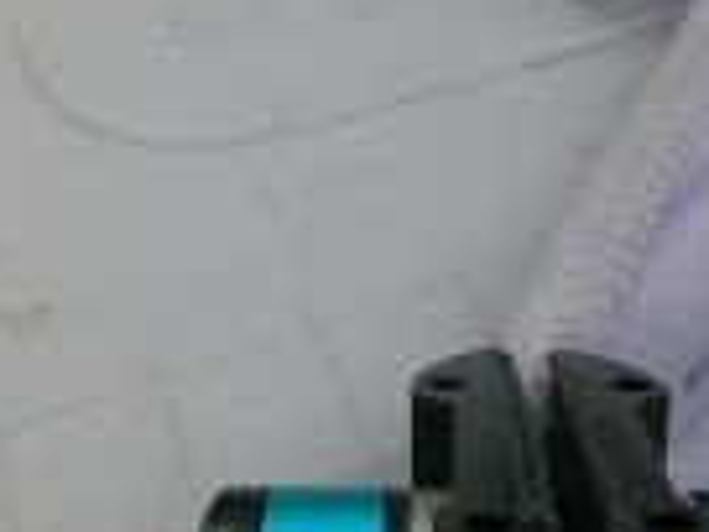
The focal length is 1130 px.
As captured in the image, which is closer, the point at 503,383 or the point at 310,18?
the point at 503,383

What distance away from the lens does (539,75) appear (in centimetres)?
16.5

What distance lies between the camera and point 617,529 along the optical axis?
74mm

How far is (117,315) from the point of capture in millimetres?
139

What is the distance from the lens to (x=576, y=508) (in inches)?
3.32

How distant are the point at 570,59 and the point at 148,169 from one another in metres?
0.06

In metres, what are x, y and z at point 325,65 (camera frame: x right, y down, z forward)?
(-0.004, -0.028, 0.167)

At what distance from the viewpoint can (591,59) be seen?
0.17 m

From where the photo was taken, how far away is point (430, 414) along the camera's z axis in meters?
0.10

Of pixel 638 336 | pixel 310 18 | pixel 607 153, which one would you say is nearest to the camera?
pixel 638 336

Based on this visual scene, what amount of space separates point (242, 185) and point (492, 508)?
0.272 ft

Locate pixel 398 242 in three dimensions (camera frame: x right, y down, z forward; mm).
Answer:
(6, -3, 146)

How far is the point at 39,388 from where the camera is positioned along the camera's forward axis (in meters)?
0.13

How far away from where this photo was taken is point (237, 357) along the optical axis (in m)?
0.14

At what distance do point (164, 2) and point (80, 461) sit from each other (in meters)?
0.08

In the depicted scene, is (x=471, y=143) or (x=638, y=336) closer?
(x=638, y=336)

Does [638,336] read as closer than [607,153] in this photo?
Yes

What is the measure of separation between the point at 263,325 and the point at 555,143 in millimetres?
49

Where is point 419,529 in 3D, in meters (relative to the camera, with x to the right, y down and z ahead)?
(0.005, 0.020, 0.082)

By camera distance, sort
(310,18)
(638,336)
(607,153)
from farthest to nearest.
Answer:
(310,18) → (607,153) → (638,336)

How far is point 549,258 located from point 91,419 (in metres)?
0.06

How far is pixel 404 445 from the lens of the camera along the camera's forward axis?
127mm

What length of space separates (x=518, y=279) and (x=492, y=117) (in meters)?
0.03
